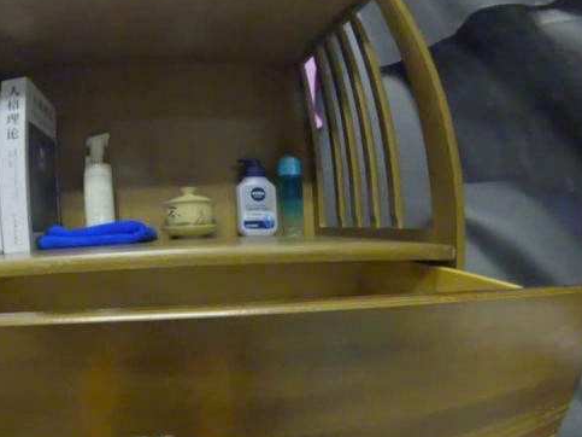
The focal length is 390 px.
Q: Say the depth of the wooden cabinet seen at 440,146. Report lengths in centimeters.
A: The wooden cabinet seen at 440,146 sits about 36.1 cm away.
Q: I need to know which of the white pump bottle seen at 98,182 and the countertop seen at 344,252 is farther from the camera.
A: The white pump bottle is further.
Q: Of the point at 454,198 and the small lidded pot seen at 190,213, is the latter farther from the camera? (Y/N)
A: Y
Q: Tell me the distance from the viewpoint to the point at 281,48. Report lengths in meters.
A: It's 0.620 m away.
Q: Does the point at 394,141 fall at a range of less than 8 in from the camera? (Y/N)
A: N
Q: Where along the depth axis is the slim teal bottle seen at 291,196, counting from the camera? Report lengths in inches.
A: Around 24.7 in.
